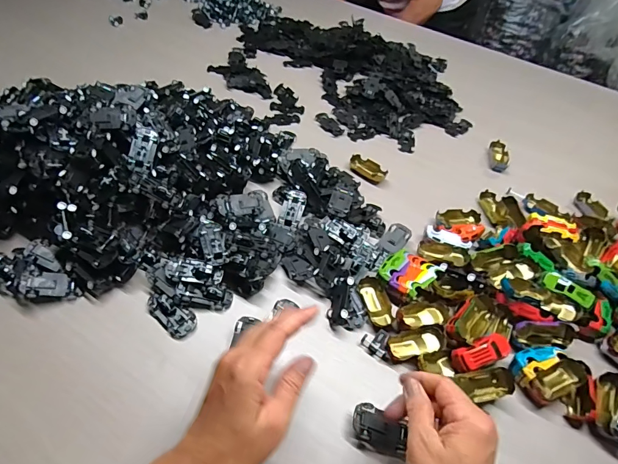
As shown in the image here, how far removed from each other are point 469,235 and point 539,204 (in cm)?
17.9

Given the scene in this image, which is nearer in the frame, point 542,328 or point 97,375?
point 97,375

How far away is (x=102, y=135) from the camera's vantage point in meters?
0.478

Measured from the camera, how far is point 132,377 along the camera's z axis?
1.274 ft

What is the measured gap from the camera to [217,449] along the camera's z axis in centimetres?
26.5

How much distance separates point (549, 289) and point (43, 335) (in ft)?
1.969

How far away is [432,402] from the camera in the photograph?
1.109 ft

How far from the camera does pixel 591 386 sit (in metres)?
0.430

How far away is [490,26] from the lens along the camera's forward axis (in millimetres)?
2003

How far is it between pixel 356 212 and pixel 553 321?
0.269 m

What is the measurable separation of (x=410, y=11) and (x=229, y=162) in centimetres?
102.7

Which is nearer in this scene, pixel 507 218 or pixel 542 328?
pixel 542 328

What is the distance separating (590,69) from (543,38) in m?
0.260

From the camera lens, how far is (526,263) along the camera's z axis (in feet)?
1.740

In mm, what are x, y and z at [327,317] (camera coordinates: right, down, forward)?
(21, 101, 464)

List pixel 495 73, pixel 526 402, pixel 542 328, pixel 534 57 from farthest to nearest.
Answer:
1. pixel 534 57
2. pixel 495 73
3. pixel 542 328
4. pixel 526 402

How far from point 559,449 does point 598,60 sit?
2.047 metres

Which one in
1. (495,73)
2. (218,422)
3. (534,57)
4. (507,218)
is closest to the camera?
(218,422)

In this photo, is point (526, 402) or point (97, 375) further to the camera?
point (526, 402)

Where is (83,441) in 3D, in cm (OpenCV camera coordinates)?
(-20.9, 19.3, 34.9)

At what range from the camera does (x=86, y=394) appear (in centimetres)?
37.5

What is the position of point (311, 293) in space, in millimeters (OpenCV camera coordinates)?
(2, 78, 491)

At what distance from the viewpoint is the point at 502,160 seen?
0.699 m
